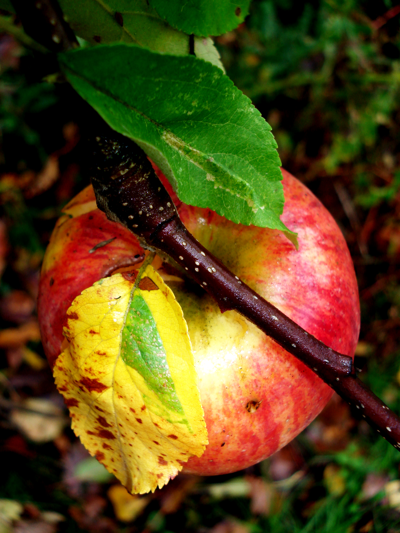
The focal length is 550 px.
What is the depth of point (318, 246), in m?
0.14
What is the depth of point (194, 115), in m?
0.11
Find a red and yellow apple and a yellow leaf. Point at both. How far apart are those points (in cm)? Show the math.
Red and yellow apple: pixel (227, 341), depth ≈ 13.1 cm
Yellow leaf: pixel (132, 379), depth ≈ 12.4 cm
Gap in the image plane ≈ 2.3 cm
Depth gap = 13.1 - 12.4 = 0.7 cm
Total distance = sqrt(gap in the image plane^2 + depth gap^2) = sqrt(2.3^2 + 0.7^2) = 2.4 cm
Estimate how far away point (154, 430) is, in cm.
12.6
